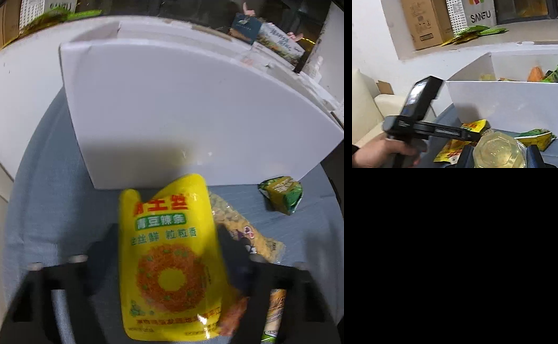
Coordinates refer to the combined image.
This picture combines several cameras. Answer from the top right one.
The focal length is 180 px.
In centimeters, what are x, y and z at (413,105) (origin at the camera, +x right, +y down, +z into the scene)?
(-6.9, 3.3, 28.7)

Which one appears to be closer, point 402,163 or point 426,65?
point 402,163

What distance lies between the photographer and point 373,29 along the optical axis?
3.461 feet

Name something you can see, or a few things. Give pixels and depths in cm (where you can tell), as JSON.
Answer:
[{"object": "white box", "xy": [516, 103], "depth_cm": 31.0}, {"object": "clear jelly cup", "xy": [499, 162]}]

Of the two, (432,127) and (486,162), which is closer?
(486,162)

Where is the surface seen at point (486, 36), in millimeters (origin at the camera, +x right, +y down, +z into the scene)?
(133, -215, 782)

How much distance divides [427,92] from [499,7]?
985 millimetres

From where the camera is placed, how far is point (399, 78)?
110.5 centimetres

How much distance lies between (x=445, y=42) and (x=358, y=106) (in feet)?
2.64

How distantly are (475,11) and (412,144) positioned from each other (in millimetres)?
873

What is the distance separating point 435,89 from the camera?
0.30 metres

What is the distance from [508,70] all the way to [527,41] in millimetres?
106

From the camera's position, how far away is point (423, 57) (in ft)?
2.79

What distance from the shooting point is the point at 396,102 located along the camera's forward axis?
3.655ft

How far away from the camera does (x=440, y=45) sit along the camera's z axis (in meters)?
0.91

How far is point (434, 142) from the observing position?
0.41 meters

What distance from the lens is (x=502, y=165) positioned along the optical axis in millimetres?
99

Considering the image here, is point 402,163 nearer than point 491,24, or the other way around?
point 402,163
